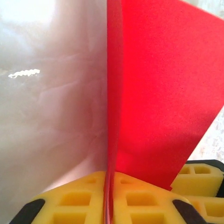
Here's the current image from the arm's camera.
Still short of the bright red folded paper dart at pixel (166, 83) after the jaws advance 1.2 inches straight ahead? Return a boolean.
false
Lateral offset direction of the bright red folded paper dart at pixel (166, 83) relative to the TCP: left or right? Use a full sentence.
In the photo, the bright red folded paper dart at pixel (166, 83) is found to the right of the gripper.
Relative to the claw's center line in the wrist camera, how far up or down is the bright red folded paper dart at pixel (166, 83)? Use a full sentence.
To bring the jaws onto the bright red folded paper dart at pixel (166, 83) vertically in the wrist view, the gripper should travel 1.8 inches up.
